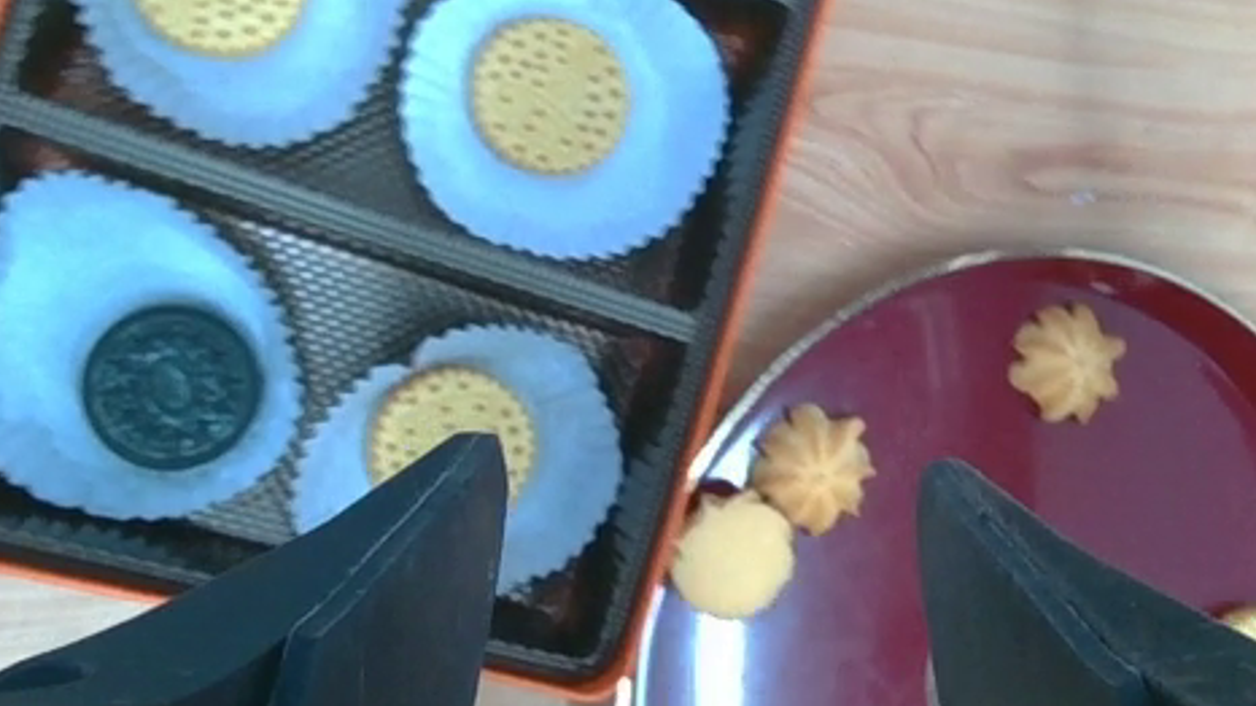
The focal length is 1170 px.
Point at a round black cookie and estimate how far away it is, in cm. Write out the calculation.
Position in the image: (171, 381)
Endpoints: (109, 449), (231, 327)
Size in pixels = sqrt((231 - 109)^2 + (449 - 327)^2) = 173 px
Real size: about 4.6 cm
Depth = focal length * real size / size in pixels = 1170 * 4.6 / 173 = 31.1 cm
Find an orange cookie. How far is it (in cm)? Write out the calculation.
Position in the image: (1065, 354)
Endpoints: (1027, 323), (1103, 400)
Size in pixels = sqrt((1103 - 1027)^2 + (400 - 323)^2) = 108 px
Real size: about 4.0 cm
Depth = focal length * real size / size in pixels = 1170 * 4.0 / 108 = 43.3 cm
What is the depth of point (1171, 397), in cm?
43.5
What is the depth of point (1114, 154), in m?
0.430
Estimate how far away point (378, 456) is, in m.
0.338
